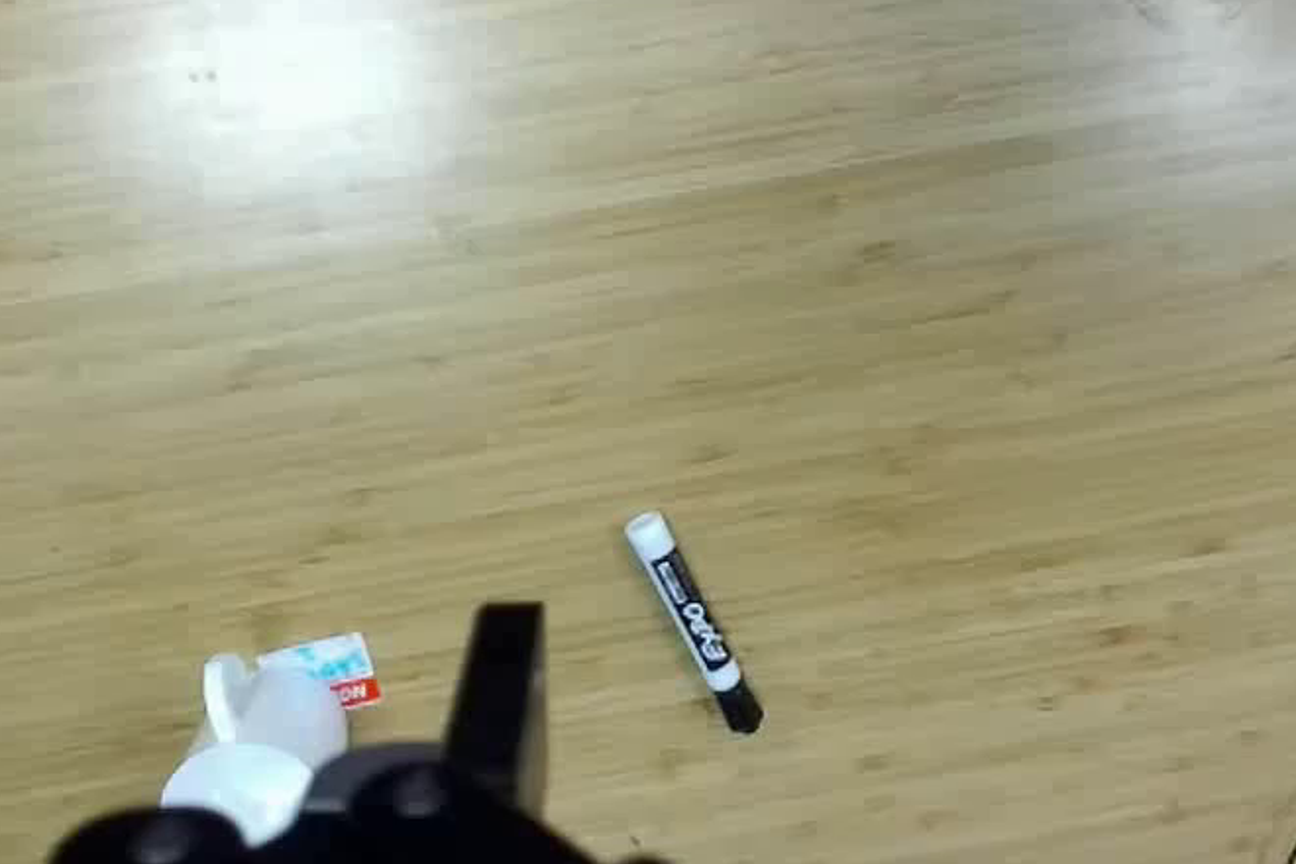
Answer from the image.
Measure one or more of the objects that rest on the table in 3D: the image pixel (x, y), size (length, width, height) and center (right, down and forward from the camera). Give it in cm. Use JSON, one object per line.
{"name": "black dry-erase marker", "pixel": [648, 535], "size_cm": [11.4, 1.8, 3.3], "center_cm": [2.3, 8.7, 66.5]}

